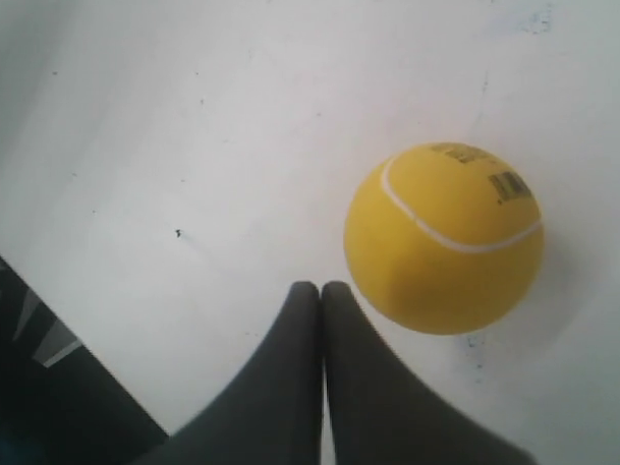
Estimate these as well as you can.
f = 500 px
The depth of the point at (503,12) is 172 millimetres.
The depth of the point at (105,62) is 234 millimetres.
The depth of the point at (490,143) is 175 millimetres.
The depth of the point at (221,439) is 66 millimetres.
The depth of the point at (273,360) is 87 millimetres.
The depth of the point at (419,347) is 187 millimetres.
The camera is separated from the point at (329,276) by 197 millimetres.
